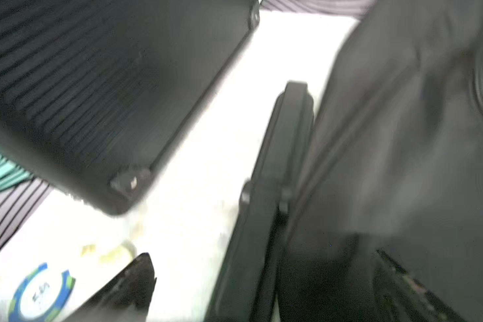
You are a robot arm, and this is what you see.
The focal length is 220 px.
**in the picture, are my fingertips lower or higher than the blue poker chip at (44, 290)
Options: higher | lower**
higher

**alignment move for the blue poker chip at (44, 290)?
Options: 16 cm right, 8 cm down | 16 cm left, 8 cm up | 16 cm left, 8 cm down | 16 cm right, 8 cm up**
16 cm left, 8 cm down

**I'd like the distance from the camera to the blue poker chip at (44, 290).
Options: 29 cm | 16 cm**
16 cm

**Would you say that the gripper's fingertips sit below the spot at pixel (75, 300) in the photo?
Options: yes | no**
no

